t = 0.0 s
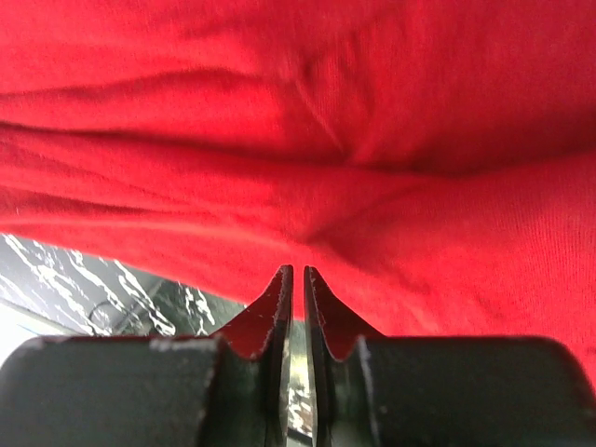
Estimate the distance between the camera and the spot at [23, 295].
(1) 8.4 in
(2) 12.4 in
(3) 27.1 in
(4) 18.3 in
4
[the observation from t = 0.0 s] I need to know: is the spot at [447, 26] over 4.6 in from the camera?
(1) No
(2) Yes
1
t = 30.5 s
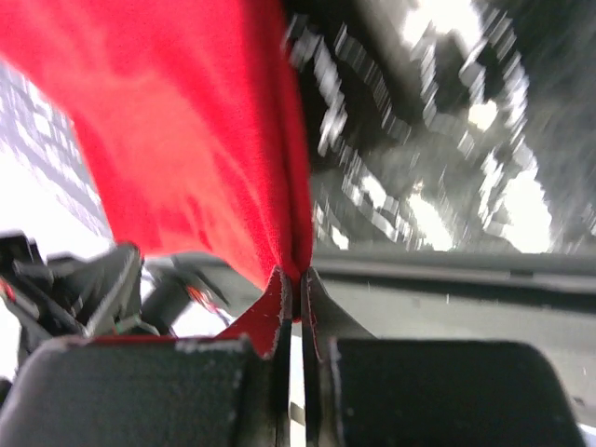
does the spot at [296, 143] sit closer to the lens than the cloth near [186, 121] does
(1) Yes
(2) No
1
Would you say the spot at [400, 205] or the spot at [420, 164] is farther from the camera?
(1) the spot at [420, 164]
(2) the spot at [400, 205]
2
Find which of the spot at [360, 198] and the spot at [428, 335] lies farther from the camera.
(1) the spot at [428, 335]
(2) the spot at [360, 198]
1
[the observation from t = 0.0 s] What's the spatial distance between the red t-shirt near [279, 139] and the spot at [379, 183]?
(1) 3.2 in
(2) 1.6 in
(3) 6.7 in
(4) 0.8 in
2
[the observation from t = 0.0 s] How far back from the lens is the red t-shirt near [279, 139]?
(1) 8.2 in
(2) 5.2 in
2
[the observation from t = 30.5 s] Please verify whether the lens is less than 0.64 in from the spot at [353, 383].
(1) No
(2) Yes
1
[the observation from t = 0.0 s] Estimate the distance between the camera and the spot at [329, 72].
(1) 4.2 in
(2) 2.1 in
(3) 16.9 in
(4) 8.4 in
1
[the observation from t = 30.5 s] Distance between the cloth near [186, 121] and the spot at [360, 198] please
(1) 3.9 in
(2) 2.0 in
1
